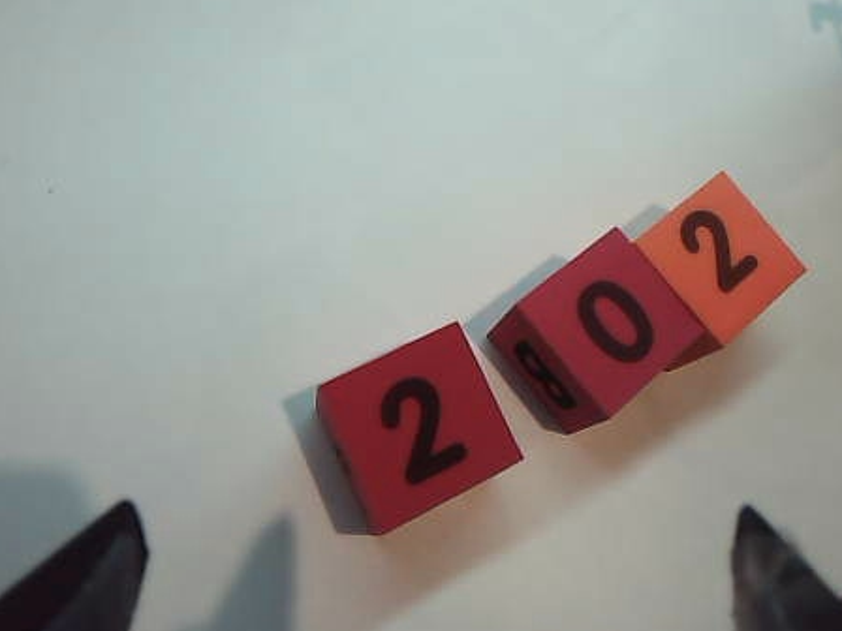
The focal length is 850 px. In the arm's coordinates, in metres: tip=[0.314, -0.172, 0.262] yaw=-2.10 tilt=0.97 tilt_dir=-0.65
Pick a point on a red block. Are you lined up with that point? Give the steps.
Red block: pixel (416, 427)
Going straight down, the gripper lands at: (364, 588)
Error right in the picture ≈ 0.010 m
Error up in the picture ≈ 0.046 m
Picture right, in the arm's axes = (cos(yaw), sin(yaw)) = (cos(-2.10), sin(-2.10)) = (-0.505, -0.863)
Picture up, in the arm's axes = (-sin(yaw), cos(yaw)) = (0.863, -0.505)
Move = error right × picture right + error up × picture up = 0.010 × (-0.505, -0.863) + 0.046 × (0.863, -0.505) = (0.035, -0.032) m
Target = tip + move = (0.314, -0.172) + (0.035, -0.032) = (0.349, -0.204) m
Distance to move = √(0.035² + (-0.032)²) = 0.047 m
Lined up (within 0.02 m)? 0.047 ≥ 0.02, so no
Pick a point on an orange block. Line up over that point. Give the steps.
Orange block: pixel (717, 250)
Going straight down, the gripper lands at: (364, 588)
Error right in the picture ≈ 0.116 m
Error up in the picture ≈ 0.115 m
Picture right, in the arm's axes = (cos(yaw), sin(yaw)) = (cos(-2.10), sin(-2.10)) = (-0.505, -0.863)
Picture up, in the arm's axes = (-sin(yaw), cos(yaw)) = (0.863, -0.505)
Move = error right × picture right + error up × picture up = 0.116 × (-0.505, -0.863) + 0.115 × (0.863, -0.505) = (0.041, -0.158) m
Target = tip + move = (0.314, -0.172) + (0.041, -0.158) = (0.355, -0.330) m
Distance to move = √(0.041² + (-0.158)²) = 0.163 m
Lined up before the move (within 0.02 m)? 0.163 ≥ 0.02, so no
